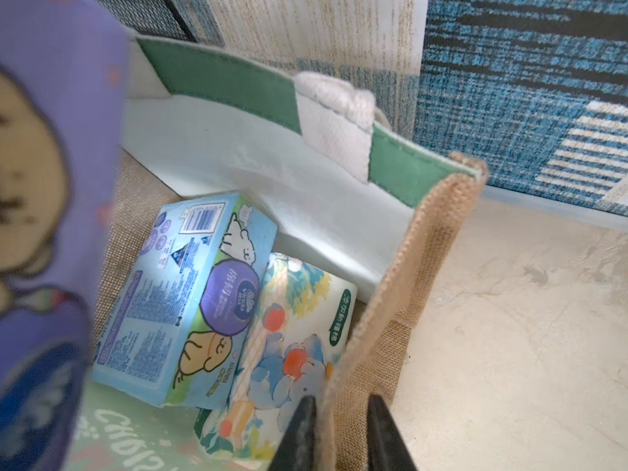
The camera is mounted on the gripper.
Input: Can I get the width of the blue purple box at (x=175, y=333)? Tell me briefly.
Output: My estimate is 3.9 inches.
